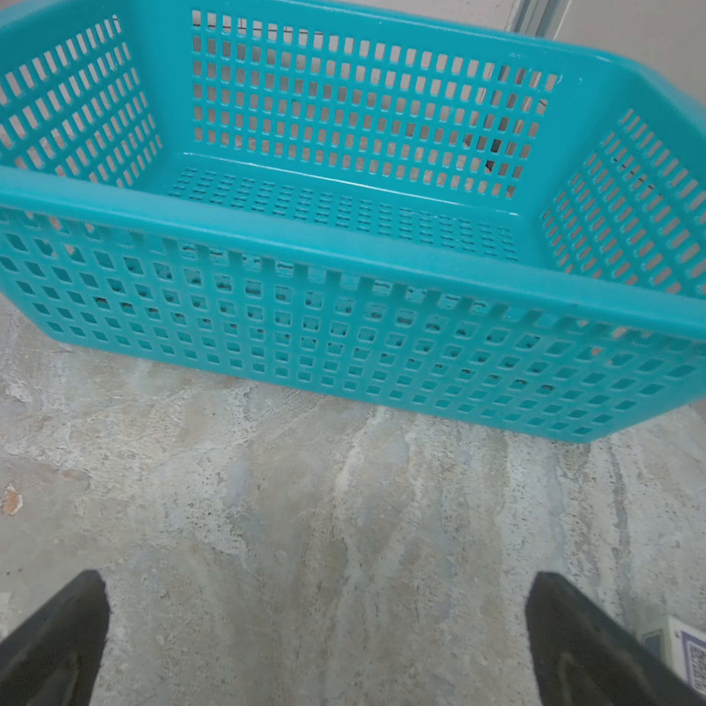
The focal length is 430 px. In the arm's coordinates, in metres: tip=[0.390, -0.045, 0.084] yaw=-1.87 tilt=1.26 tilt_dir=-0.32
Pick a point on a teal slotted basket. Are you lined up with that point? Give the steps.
Teal slotted basket: at (439, 218)
Where the gripper would land if lowered vertically: (300, 662)
Gap right in the picture ≈ 0.096 m
Gap up in the picture ≈ 0.267 m
Picture right, in the arm's axes = (cos(yaw), sin(yaw)) = (cos(-1.87), sin(-1.87)) = (-0.295, -0.956)
Picture up, in the arm's axes = (-sin(yaw), cos(yaw)) = (0.956, -0.295)
Move = gap right × picture right + gap up × picture up = 0.096 × (-0.295, -0.956) + 0.267 × (0.956, -0.295) = (0.227, -0.171) m
Target = tip + move = (0.390, -0.045) + (0.227, -0.171) = (0.617, -0.216) m
Distance to move = √(0.227² + (-0.171)²) = 0.284 m
Lined up (within 0.02 m)? 0.284 ≥ 0.02, so no
